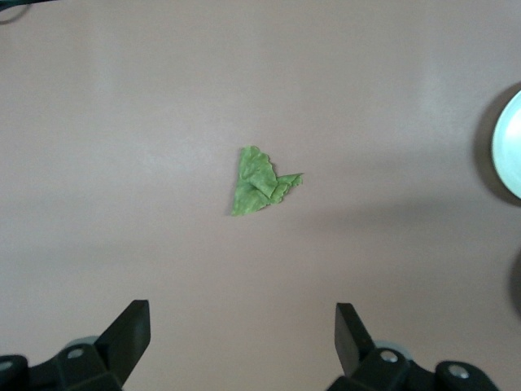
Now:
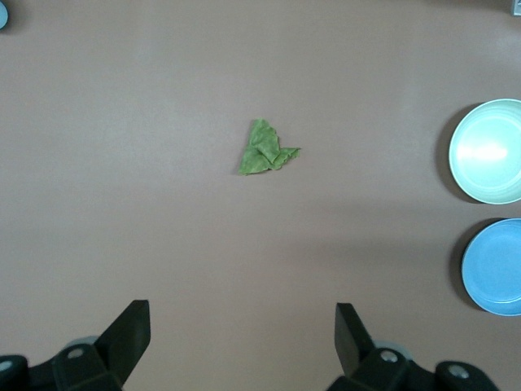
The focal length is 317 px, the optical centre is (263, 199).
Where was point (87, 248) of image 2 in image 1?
[80, 318]
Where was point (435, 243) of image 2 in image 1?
[488, 264]
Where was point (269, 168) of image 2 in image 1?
[268, 204]
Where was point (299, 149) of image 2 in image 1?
[300, 174]
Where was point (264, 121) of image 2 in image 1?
[253, 148]
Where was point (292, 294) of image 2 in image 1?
[318, 344]
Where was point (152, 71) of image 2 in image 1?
[115, 109]
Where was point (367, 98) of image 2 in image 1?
[376, 99]
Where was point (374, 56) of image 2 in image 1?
[378, 44]
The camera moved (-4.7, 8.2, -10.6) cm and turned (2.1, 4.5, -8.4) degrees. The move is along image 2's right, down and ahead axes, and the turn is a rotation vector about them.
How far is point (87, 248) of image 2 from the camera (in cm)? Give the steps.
Match in image 1: (80, 318)
Lens distortion: small
With the camera's turn undone = (80, 318) rotated by (-2.1, -4.5, 8.4) degrees = (25, 306)
Parallax in x = 25 - 87 = -62 px
Pixels from centre = 25 - 263 = -238 px
Depth = (focal length * move right - pixels from centre * move ahead) / parallax = (317 * (-4.7) - (-238) * (-10.6)) / (-62) = (-1489.9 - 2522.8) / (-62) = -4012.7 / (-62) = 64.7 cm
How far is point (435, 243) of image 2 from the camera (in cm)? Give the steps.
Match in image 1: (488, 264)
Lens distortion: small
With the camera's turn undone = (488, 264) rotated by (-2.1, -4.5, 8.4) degrees = (442, 302)
Parallax in y = 302 - 243 = 59 px
Pixels from centre = 302 - 199 = 103 px
Depth = (focal length * move down - pixels from centre * move ahead) / parallax = (317 * 8.2 - 103 * (-10.6)) / 59 = (2599.4 - (-1091.8)) / 59 = 3691.2 / 59 = 62.6 cm
